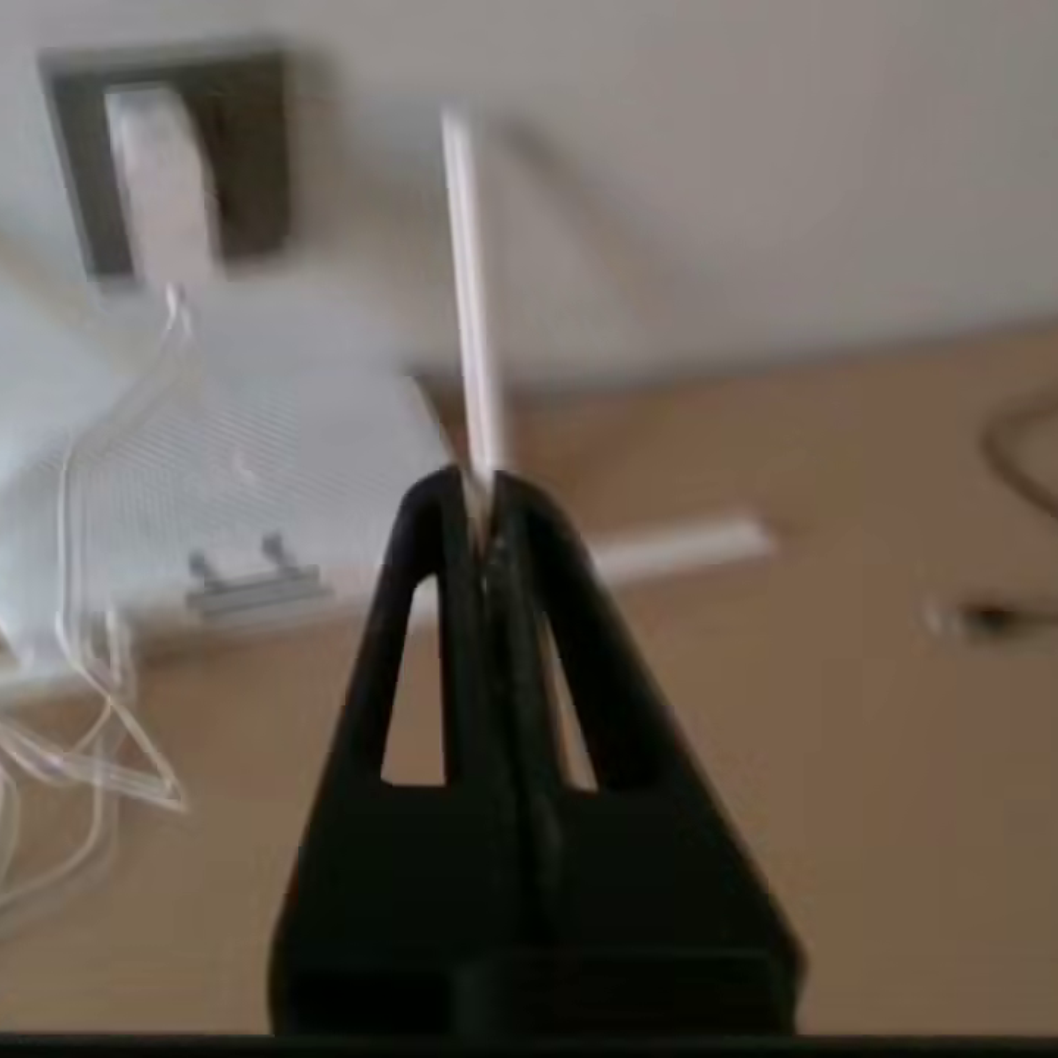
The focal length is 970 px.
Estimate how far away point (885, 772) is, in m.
0.347
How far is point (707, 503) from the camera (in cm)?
44.6
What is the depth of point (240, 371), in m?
0.452
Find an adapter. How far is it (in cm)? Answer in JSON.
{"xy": [165, 193], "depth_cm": 35.8}
